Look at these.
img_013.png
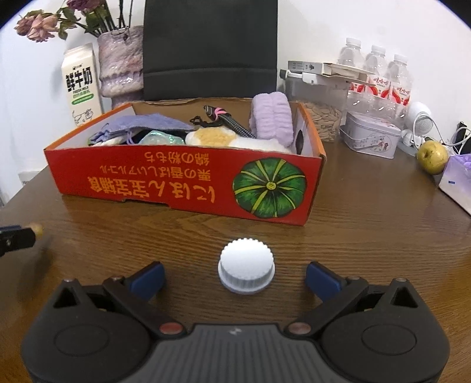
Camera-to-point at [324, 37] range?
32.4 cm
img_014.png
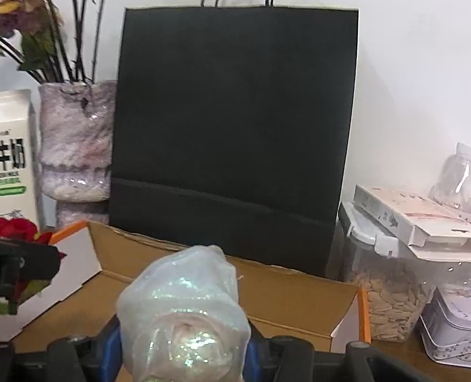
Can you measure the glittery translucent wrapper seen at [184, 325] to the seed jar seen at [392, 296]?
29.4 cm
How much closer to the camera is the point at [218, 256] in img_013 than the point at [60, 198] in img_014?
21.8 cm
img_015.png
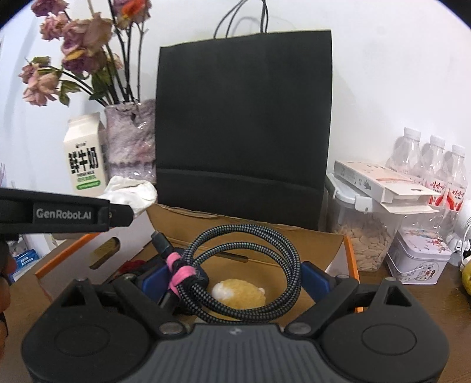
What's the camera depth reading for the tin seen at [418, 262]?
23.2 cm
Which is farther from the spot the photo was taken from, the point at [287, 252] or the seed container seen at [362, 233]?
the seed container seen at [362, 233]
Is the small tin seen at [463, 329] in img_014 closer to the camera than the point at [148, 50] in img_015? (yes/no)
yes
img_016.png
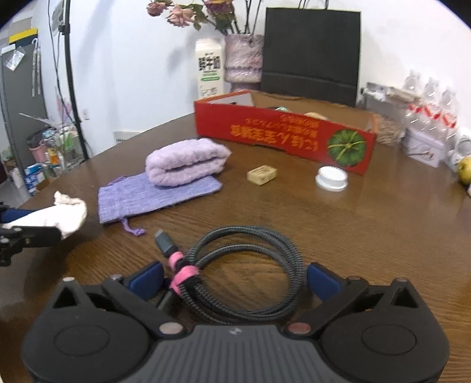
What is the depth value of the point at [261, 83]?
50.3 cm
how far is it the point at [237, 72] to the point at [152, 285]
56.7 cm
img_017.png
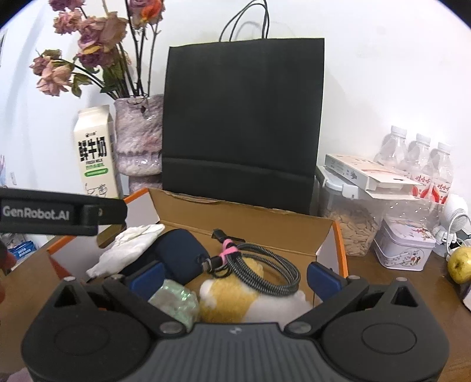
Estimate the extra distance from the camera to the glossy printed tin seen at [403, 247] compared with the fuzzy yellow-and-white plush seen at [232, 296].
8.5 cm
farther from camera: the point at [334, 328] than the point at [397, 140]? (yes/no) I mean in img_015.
no
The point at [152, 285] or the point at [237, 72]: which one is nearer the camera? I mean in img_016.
the point at [152, 285]
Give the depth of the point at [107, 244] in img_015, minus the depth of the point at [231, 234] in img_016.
8.2 cm
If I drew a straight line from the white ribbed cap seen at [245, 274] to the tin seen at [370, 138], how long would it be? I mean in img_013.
34.1 cm
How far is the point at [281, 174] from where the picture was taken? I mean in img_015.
26.6 cm
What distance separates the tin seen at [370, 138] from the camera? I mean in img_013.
32.0 cm
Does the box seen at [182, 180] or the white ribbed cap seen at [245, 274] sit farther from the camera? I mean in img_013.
the box
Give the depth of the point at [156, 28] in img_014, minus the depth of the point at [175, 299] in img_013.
20.2 cm
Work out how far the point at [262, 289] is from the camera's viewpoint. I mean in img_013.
14.5 cm
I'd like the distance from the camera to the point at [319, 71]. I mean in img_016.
41.3 cm
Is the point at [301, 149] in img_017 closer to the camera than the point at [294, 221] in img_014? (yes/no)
yes
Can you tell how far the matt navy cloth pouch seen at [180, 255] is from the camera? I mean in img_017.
26.6 cm
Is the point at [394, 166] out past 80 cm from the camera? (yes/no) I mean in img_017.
no
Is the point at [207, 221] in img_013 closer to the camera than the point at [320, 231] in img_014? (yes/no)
yes
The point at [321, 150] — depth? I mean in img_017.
37.9 cm
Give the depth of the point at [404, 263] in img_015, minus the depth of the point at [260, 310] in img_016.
13.0 cm
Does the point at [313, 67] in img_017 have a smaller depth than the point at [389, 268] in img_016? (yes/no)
no
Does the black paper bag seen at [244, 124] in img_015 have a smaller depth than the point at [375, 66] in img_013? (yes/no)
yes
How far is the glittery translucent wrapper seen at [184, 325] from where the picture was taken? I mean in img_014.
10.3 cm
